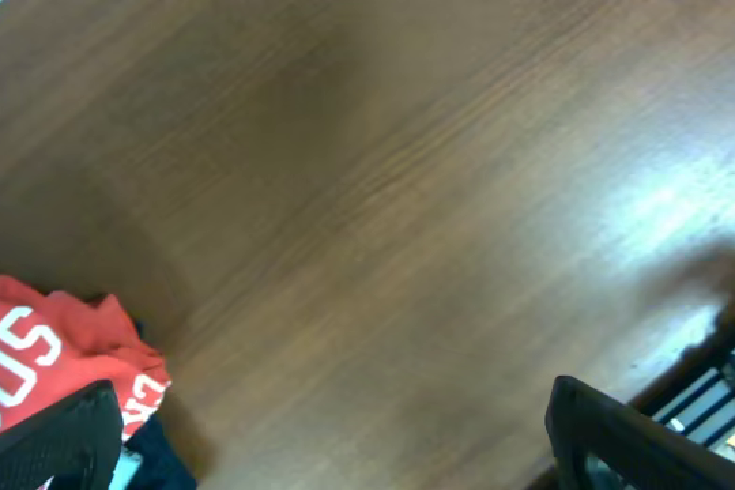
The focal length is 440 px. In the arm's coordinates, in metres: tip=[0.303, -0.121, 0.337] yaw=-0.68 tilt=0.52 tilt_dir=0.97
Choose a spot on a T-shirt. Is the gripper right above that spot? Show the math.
T-shirt: pixel (23, 346)
Spot straight below the gripper: (352, 302)
Error right in the image ≈ -0.252 m
Error up in the image ≈ -0.030 m
Image right, in the arm's axes = (cos(yaw), sin(yaw)) = (cos(-0.68), sin(-0.68)) = (0.778, -0.629)
Image up, in the arm's axes = (-sin(yaw), cos(yaw)) = (0.629, 0.778)
Move = error right × image right + error up × image up = -0.252 × (0.778, -0.629) + (-0.030) × (0.629, 0.778) = (-0.215, 0.135) m
New position = tip + move = (0.303, -0.121) + (-0.215, 0.135) = (0.088, 0.014) m
Length of the move = √((-0.215)² + 0.135²) = 0.254 m
Lined up (within 0.02 m)? 0.254 ≥ 0.02, so no
